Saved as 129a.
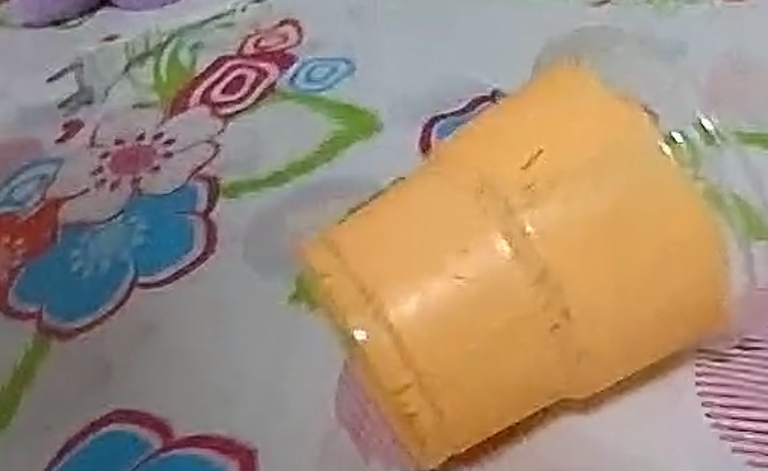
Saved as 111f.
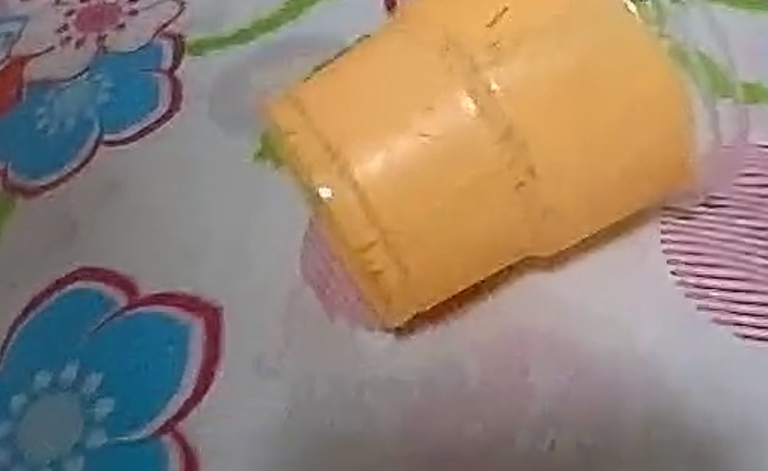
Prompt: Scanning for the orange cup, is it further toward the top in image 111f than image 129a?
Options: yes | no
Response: yes

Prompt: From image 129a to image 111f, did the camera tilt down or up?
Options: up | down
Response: down

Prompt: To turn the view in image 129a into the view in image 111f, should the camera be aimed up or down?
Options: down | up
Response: down

